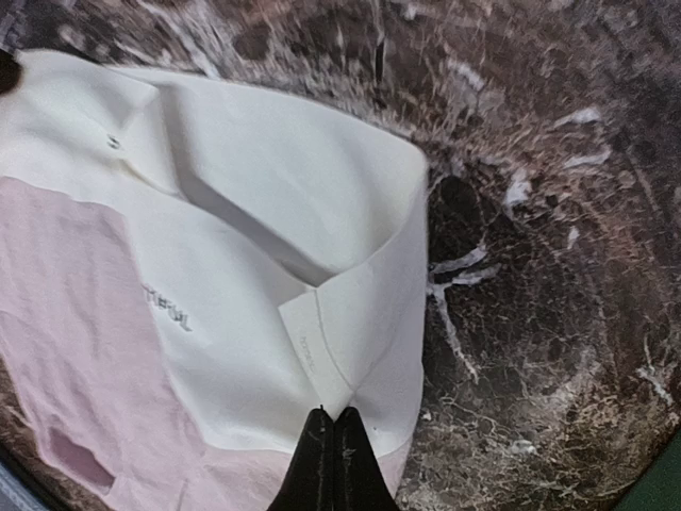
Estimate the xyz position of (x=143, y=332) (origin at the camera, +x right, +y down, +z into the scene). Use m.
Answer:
(-0.087, 0.036, 0.152)

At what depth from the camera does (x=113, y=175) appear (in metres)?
0.134

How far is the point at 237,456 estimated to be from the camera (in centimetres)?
15.8

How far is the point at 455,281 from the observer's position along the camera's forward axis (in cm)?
13.1

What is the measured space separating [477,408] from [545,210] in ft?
0.287

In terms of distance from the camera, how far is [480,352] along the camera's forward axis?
0.443 feet

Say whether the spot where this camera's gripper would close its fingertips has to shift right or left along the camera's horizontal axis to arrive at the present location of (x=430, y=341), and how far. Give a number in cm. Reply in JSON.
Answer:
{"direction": "right", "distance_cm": 3.9}

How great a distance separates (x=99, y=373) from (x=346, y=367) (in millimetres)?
135

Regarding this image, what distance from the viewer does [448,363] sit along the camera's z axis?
0.452ft

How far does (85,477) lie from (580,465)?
0.978 ft

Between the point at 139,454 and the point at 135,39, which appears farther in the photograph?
the point at 139,454

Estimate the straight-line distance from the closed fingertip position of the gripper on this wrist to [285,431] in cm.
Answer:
5.8

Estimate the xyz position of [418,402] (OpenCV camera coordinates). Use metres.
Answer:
(0.037, 0.062, 0.142)

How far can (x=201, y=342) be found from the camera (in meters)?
0.143

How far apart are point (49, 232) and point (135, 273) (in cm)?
6.2

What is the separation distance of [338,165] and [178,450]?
0.166 m

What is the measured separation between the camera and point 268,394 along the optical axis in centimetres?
14.2

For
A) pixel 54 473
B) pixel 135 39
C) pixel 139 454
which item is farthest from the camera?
pixel 54 473

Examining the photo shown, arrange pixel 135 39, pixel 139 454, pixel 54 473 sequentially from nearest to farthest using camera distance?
1. pixel 135 39
2. pixel 139 454
3. pixel 54 473

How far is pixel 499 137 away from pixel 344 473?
11.8cm

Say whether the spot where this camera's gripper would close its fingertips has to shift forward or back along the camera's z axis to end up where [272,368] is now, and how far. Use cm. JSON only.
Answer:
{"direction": "forward", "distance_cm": 4.6}

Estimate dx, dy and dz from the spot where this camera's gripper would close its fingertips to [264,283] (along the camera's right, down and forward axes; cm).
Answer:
(-2.5, -4.1, 4.2)

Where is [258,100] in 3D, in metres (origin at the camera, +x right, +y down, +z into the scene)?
(-0.027, -0.058, 0.126)

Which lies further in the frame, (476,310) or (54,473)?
(54,473)

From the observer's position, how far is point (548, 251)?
0.124 meters

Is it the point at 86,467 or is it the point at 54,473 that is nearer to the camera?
the point at 86,467

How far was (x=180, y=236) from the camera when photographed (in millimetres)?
135
